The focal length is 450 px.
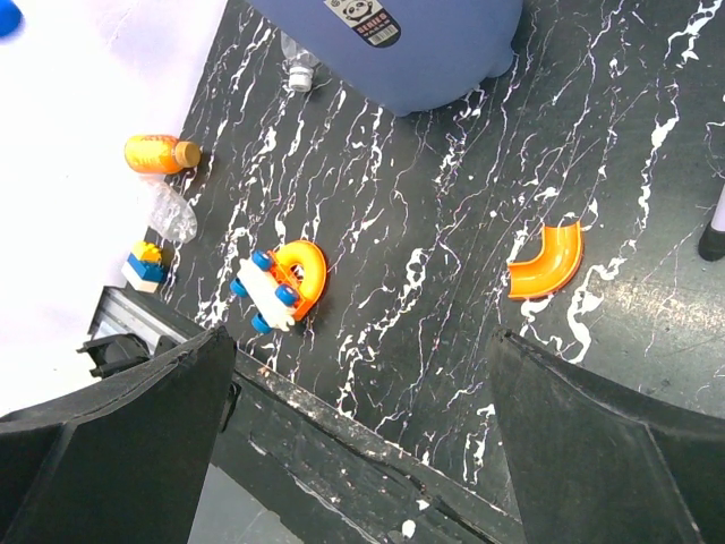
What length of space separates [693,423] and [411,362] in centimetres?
40.3

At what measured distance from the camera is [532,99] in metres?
0.443

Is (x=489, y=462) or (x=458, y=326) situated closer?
(x=489, y=462)

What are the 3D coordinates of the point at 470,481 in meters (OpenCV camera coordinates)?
(0.100, 0.190, 0.410)

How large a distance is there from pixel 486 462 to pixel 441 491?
0.057m

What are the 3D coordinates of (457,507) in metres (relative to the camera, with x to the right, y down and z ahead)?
(0.088, 0.217, 0.415)

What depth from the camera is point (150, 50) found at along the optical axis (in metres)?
0.748

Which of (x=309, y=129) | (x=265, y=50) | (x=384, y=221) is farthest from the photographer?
(x=265, y=50)

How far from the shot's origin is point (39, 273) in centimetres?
72.7

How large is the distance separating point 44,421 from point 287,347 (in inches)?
19.40

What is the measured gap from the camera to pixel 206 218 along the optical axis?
0.697m

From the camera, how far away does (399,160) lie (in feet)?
1.698

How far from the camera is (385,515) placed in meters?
0.450

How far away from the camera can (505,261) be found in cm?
42.9

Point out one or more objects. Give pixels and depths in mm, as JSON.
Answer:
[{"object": "small orange bottle", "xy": [162, 154], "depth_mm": 705}, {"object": "wheeled toy", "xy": [280, 282], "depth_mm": 554}]

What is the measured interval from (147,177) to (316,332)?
19.27 inches

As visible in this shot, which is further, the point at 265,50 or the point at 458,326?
the point at 265,50

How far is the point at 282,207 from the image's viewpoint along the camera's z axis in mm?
609
